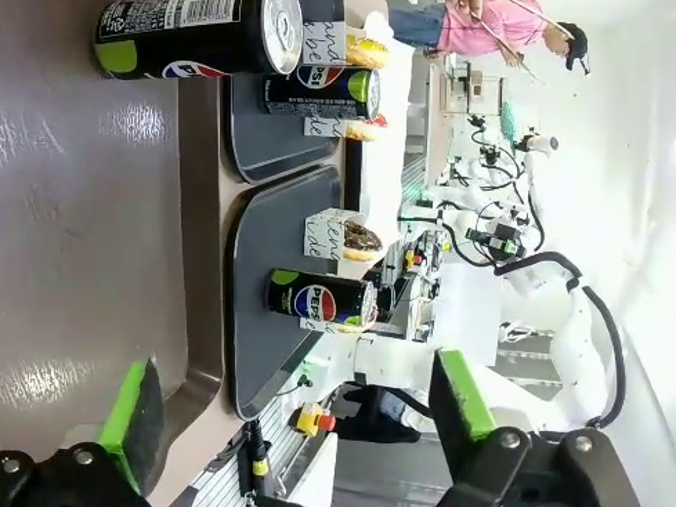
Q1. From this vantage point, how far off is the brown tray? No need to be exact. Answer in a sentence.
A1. From where the picture was taken, the brown tray is about 25 centimetres away.

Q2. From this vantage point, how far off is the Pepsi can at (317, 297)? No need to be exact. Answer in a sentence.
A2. From where the picture was taken, the Pepsi can at (317, 297) is about 53 centimetres away.

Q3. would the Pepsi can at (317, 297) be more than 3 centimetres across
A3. yes

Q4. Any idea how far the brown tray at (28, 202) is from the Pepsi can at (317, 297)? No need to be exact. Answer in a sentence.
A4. The Pepsi can at (317, 297) lies at a distance from the brown tray at (28, 202) of about 35 centimetres.

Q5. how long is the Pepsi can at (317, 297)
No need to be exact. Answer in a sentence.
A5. Measured end to end, the Pepsi can at (317, 297) is approximately 12 centimetres.

